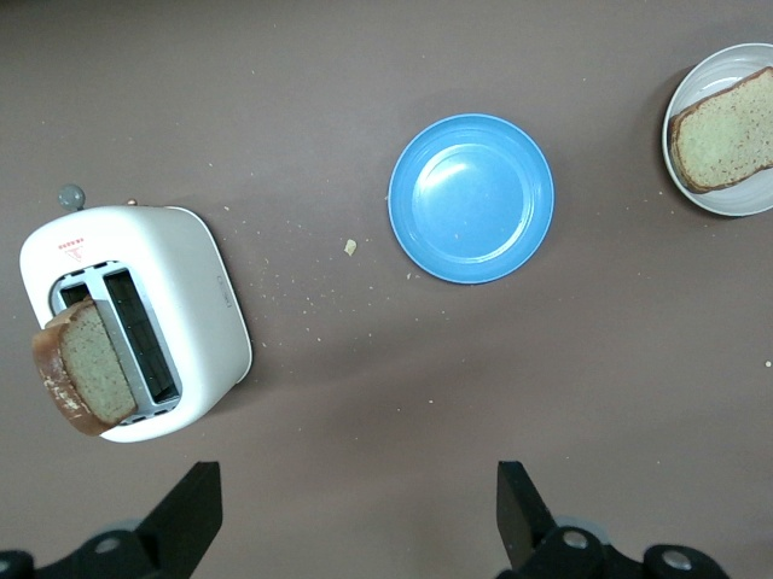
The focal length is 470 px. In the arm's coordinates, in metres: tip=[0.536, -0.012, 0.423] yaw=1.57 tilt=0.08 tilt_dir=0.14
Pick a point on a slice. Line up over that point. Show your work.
Slice: pixel (76, 358)
Spot straight below the gripper: (378, 287)
Error right in the picture ~ -0.241 m
Error up in the picture ~ -0.019 m
Picture right, in the arm's axes = (cos(yaw), sin(yaw)) = (cos(1.57), sin(1.57)) = (0.001, 1.000)
Picture up, in the arm's axes = (-sin(yaw), cos(yaw)) = (-1.000, 0.001)
Move = error right * picture right + error up * picture up = -0.241 * (0.001, 1.000) + (-0.019) * (-1.000, 0.001) = (0.019, -0.241) m
New position = tip + move = (0.536, -0.012) + (0.019, -0.241) = (0.555, -0.253) m
Length of the move = sqrt(0.019**2 + (-0.241)**2) = 0.242 m
Lined up before moving (within 0.02 m)? 0.242 >= 0.02, so no
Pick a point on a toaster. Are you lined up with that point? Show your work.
Toaster: pixel (149, 264)
Spot straight below the gripper: (378, 287)
Error right in the picture ~ -0.203 m
Error up in the picture ~ 0.050 m
Picture right, in the arm's axes = (cos(yaw), sin(yaw)) = (cos(1.57), sin(1.57)) = (0.001, 1.000)
Picture up, in the arm's axes = (-sin(yaw), cos(yaw)) = (-1.000, 0.001)
Move = error right * picture right + error up * picture up = -0.203 * (0.001, 1.000) + 0.050 * (-1.000, 0.001) = (-0.050, -0.203) m
New position = tip + move = (0.536, -0.012) + (-0.050, -0.203) = (0.486, -0.215) m
Length of the move = sqrt((-0.050)**2 + (-0.203)**2) = 0.209 m
Lined up (within 0.02 m)? 0.209 >= 0.02, so no
